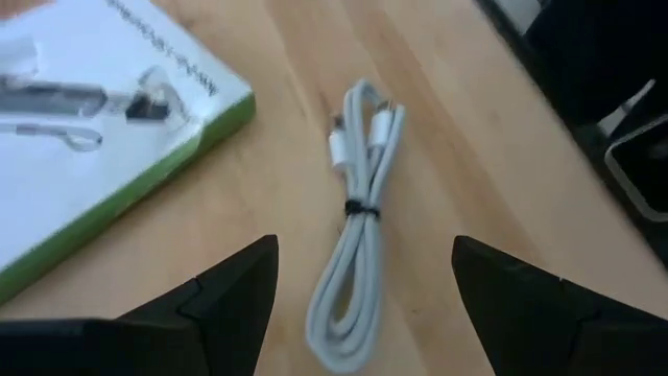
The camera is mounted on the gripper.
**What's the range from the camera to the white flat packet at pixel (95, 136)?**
around 11.5 centimetres

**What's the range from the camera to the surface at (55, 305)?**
around 10.7 centimetres

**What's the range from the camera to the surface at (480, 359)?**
around 13.1 centimetres

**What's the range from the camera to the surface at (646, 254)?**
around 17.2 centimetres

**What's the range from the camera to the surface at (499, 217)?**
around 16.0 centimetres

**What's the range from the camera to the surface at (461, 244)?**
around 10.0 centimetres

